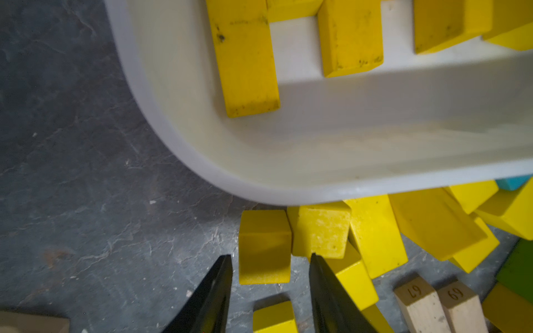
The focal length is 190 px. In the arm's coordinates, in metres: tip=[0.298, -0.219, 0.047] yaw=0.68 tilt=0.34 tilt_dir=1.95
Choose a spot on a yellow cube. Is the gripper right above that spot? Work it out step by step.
Yellow cube: at (264, 247)
Going straight down, the gripper lands at: (267, 258)
Gap right in the image ≈ -0.001 m
Gap up in the image ≈ 0.005 m
Image right, in the arm's axes = (cos(yaw), sin(yaw)) = (cos(0.68), sin(0.68)) = (0.778, 0.629)
Image up, in the arm's axes = (-sin(yaw), cos(yaw)) = (-0.629, 0.778)
Move = gap right * image right + gap up * image up = -0.001 * (0.778, 0.629) + 0.005 * (-0.629, 0.778) = (-0.004, 0.003) m
Target = tip + move = (0.298, -0.219) + (-0.004, 0.003) = (0.294, -0.216) m
Length of the move = sqrt((-0.004)^2 + 0.003^2) = 0.005 m
Lined up (within 0.02 m)? 0.005 < 0.02, so yes
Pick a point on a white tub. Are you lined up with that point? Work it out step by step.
White tub: at (201, 164)
Going straight down, the gripper lands at: (267, 258)
Gap right in the image ≈ -0.022 m
Gap up in the image ≈ 0.055 m
Image right, in the arm's axes = (cos(yaw), sin(yaw)) = (cos(0.68), sin(0.68)) = (0.778, 0.629)
Image up, in the arm's axes = (-sin(yaw), cos(yaw)) = (-0.629, 0.778)
Move = gap right * image right + gap up * image up = -0.022 * (0.778, 0.629) + 0.055 * (-0.629, 0.778) = (-0.052, 0.029) m
Target = tip + move = (0.298, -0.219) + (-0.052, 0.029) = (0.246, -0.190) m
Length of the move = sqrt((-0.052)^2 + 0.029^2) = 0.060 m
Lined up (within 0.02 m)? 0.060 >= 0.02, so no
